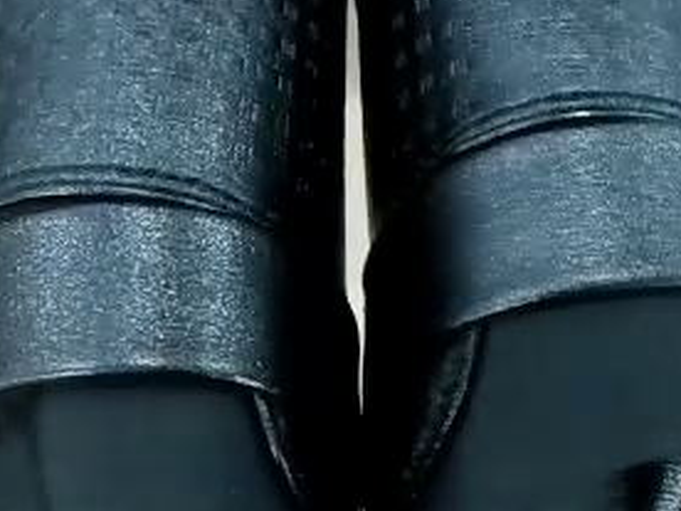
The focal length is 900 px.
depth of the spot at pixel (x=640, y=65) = 10.8 centimetres.
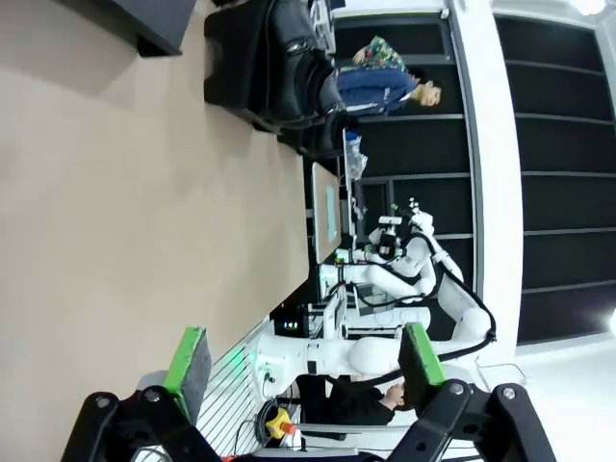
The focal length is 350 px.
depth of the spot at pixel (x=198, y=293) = 46.7 centimetres.
